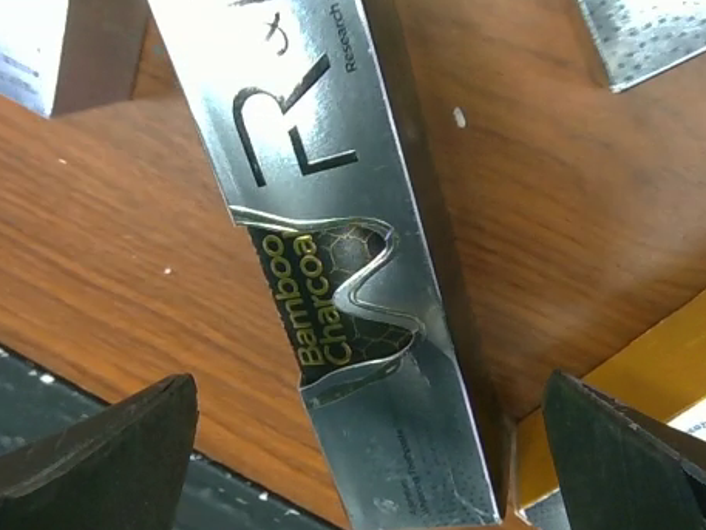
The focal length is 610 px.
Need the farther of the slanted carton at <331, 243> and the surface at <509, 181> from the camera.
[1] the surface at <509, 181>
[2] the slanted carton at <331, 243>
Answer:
1
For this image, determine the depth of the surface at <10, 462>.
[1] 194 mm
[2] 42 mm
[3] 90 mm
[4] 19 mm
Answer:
3
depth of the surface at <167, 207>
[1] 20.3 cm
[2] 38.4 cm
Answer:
1
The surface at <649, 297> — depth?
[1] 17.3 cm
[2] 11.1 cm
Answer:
1
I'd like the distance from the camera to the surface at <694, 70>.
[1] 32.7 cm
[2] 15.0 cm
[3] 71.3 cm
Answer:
2
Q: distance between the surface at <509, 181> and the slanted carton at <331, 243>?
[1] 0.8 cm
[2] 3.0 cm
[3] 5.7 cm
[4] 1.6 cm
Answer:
3
